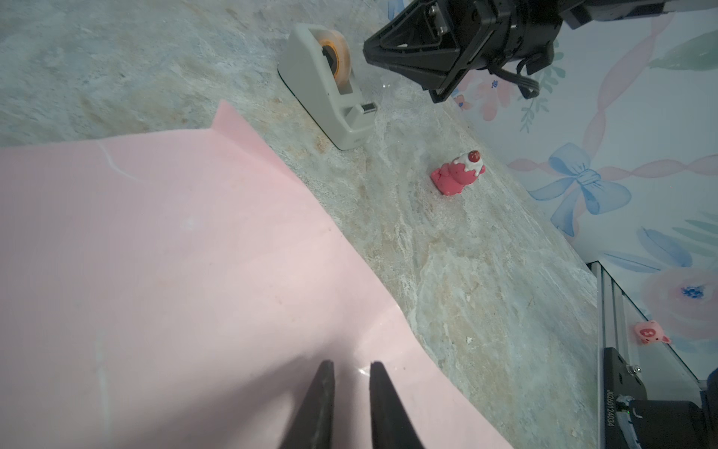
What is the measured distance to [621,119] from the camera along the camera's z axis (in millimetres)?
420

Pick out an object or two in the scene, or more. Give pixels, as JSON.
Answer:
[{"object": "pink sheet", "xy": [155, 272]}]

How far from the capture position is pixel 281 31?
0.317 meters

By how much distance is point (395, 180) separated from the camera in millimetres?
298

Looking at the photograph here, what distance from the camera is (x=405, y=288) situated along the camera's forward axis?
23.4cm

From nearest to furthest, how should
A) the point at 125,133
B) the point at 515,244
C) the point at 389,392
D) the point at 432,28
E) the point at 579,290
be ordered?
1. the point at 389,392
2. the point at 125,133
3. the point at 432,28
4. the point at 515,244
5. the point at 579,290

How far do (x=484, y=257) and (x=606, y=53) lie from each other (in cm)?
39.6

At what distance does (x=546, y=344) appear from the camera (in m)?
0.304

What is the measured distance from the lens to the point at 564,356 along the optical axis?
31.3 centimetres

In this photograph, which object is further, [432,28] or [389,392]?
[432,28]

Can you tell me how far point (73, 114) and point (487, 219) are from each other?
43.0 cm

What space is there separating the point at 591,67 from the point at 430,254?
0.450 meters

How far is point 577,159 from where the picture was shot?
474 millimetres

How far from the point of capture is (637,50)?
0.386 metres

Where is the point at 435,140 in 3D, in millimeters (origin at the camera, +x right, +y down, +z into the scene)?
(128, -128, 392)

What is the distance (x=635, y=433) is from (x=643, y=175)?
373 millimetres

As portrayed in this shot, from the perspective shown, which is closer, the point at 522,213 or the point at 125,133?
the point at 125,133

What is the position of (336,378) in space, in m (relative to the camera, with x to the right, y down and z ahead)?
(-0.009, 0.076, 0.135)
